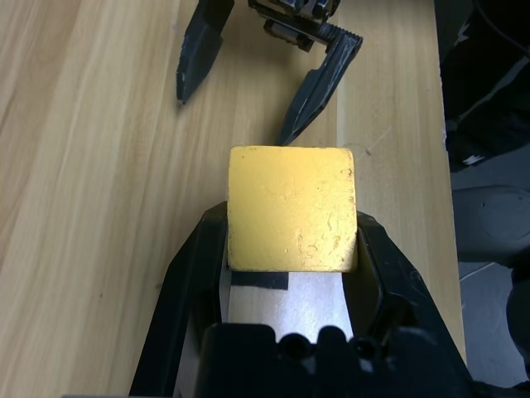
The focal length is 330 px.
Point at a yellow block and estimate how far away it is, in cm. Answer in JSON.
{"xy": [293, 211], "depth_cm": 10.4}
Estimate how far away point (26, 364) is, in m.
0.204
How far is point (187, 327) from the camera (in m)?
0.070
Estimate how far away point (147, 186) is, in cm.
24.1
